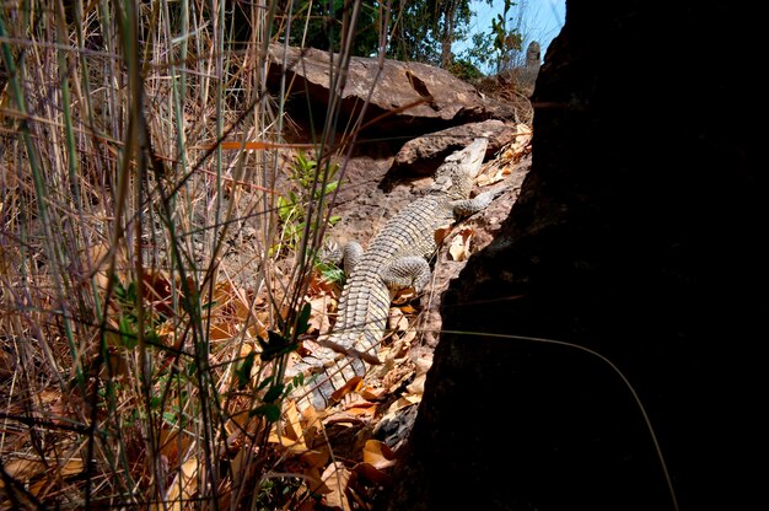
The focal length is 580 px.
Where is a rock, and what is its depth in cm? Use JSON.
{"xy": [392, 91], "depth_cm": 336.0}
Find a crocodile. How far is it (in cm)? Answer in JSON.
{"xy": [392, 273], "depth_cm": 247.7}
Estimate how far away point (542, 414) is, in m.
0.950
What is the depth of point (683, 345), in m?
0.876
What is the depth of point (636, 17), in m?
0.899
